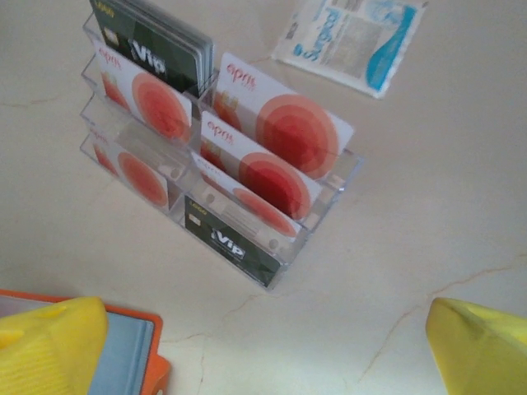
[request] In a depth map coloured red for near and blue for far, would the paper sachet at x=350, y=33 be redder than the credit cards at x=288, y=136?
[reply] no
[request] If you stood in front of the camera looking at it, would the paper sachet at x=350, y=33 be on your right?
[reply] no
